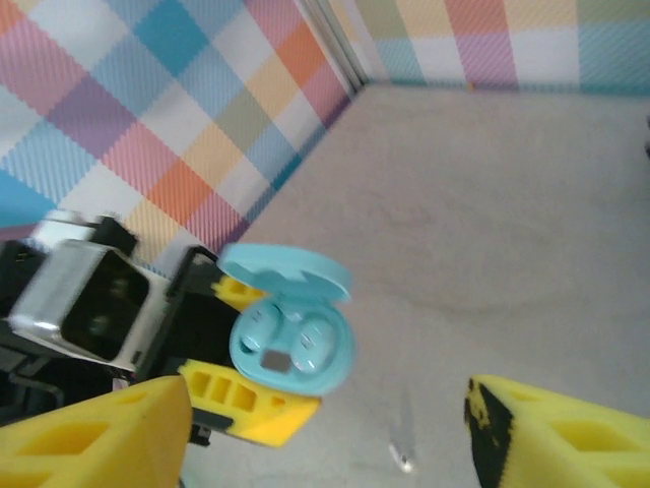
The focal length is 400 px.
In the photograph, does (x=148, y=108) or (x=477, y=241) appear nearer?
(x=477, y=241)

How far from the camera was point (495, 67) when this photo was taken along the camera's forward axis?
0.612m

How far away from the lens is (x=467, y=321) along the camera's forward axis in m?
0.434

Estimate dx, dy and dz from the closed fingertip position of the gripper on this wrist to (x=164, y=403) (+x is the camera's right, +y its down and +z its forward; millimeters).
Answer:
(-33, -3, -13)

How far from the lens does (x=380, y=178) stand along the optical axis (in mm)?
634

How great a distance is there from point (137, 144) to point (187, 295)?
0.505 metres

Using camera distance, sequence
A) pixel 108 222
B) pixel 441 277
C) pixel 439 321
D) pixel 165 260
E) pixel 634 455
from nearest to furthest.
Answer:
1. pixel 634 455
2. pixel 108 222
3. pixel 439 321
4. pixel 441 277
5. pixel 165 260

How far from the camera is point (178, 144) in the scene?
2.199 feet

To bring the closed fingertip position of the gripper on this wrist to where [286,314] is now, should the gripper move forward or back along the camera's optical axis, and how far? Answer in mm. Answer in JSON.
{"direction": "forward", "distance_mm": 84}

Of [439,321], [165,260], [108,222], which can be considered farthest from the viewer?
[165,260]

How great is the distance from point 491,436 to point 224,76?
28.20 inches

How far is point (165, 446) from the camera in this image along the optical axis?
8.1 centimetres

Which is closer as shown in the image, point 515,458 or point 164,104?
point 515,458

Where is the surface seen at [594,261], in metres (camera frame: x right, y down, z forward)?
(0.278, 0.017, 0.401)

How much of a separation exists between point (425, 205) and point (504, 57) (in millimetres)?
259

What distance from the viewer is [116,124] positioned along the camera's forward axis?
60.1cm

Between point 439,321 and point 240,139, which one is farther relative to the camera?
point 240,139

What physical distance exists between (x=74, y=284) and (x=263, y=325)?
7.7 cm

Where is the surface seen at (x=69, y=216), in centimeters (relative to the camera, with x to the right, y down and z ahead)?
(-11.9, -1.4, 18.8)

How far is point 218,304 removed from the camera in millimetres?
225

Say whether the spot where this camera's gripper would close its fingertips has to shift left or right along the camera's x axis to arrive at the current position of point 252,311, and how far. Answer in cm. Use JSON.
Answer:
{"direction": "left", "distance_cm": 3.3}

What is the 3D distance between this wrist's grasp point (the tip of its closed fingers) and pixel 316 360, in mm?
66

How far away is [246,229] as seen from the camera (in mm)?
806

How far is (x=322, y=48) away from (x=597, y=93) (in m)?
0.489

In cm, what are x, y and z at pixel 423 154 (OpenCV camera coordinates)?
(15.8, -14.1, 61.5)

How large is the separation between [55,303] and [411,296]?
15.73 inches

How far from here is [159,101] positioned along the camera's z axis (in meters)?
0.630
